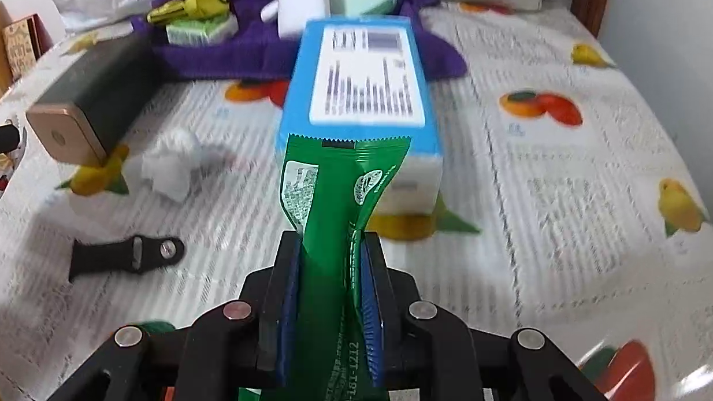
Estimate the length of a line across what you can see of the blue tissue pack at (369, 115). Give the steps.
True span ~ 8.6 cm
Edge pixels: (282, 115), (434, 115)
Span in pixels = 434 - 282 = 152 px
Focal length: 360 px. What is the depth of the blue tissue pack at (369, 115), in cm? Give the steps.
Distance from the camera = focal length * true span / span in pixels = 360 * 8.6 / 152 = 20.4 cm
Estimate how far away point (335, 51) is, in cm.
24.3
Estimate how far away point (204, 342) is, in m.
0.07
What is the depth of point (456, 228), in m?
0.20
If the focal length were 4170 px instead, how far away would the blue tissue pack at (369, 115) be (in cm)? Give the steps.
Distance from the camera = focal length * true span / span in pixels = 4170 * 8.6 / 152 = 235.9 cm
